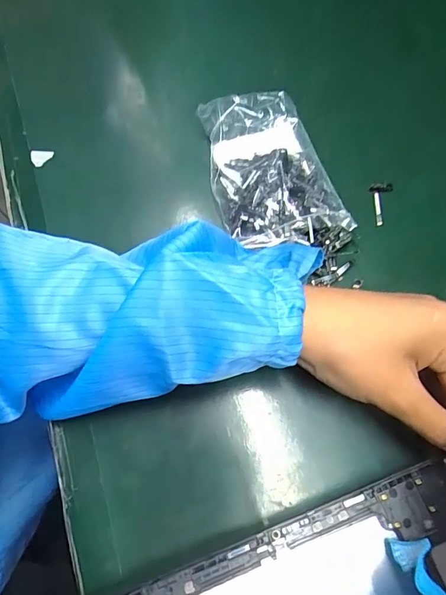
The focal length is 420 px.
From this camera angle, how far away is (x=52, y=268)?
23.5 cm

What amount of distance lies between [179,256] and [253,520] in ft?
0.54

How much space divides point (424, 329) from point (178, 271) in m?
0.13

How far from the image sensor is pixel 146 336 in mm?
219

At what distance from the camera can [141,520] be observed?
0.25m

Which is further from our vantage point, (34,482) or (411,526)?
(34,482)

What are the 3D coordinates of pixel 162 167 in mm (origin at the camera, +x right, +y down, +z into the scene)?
(-151, -324, 1050)

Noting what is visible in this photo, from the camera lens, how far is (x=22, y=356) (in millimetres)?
233

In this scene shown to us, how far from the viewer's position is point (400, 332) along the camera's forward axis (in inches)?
8.47

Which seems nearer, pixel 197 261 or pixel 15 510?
pixel 197 261

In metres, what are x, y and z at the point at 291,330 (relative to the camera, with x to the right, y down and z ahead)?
(0.035, 0.017, 0.214)

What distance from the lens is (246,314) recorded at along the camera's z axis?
21.2 centimetres

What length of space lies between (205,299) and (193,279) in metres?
0.01

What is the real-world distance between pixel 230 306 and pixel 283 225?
110 millimetres

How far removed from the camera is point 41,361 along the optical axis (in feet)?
0.77

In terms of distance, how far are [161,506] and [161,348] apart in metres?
0.11

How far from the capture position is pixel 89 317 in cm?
23.0

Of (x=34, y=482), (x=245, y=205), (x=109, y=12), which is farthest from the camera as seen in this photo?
(x=109, y=12)

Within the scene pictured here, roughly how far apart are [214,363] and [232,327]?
0.072 ft

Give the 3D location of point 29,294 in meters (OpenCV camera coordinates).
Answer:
(-0.105, -0.002, 0.229)

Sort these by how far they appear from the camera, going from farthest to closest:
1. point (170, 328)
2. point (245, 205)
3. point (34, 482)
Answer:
point (34, 482)
point (245, 205)
point (170, 328)

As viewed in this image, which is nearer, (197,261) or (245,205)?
(197,261)

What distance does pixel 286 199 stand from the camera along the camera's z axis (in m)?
0.30
